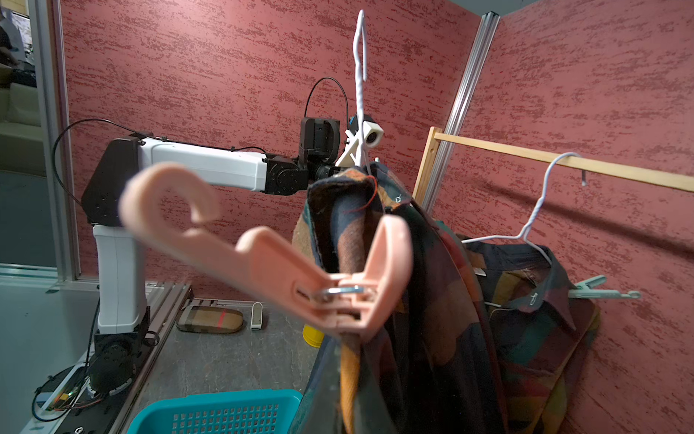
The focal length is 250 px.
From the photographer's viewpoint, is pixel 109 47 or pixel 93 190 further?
pixel 109 47

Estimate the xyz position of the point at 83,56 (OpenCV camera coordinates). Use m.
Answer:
(-0.591, -0.334, 0.543)

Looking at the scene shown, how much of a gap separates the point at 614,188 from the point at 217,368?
2.774ft

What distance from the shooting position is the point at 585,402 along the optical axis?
41.8cm

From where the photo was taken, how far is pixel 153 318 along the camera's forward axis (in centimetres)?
64.5

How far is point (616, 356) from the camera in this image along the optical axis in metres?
0.39

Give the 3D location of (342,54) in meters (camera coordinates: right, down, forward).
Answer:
(-0.012, -0.410, 0.664)

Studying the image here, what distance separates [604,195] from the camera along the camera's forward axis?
0.42 metres

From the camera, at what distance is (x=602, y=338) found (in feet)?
1.33

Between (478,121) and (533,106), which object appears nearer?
(533,106)

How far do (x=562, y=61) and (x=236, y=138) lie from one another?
77.4cm

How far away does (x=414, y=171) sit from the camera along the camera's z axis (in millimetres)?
838

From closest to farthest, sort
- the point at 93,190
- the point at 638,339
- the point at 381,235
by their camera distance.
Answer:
the point at 381,235
the point at 93,190
the point at 638,339

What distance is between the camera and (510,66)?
2.106 feet

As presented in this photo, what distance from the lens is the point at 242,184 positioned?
41.3 cm

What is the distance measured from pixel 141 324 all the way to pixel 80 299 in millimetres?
353

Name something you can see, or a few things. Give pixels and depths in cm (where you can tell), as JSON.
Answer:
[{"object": "pink clothespin", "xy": [302, 272]}, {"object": "plaid case", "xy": [209, 319], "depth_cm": 64.8}, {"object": "thin white wire hanger", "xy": [359, 96]}]

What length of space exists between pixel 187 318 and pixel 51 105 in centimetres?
54.3
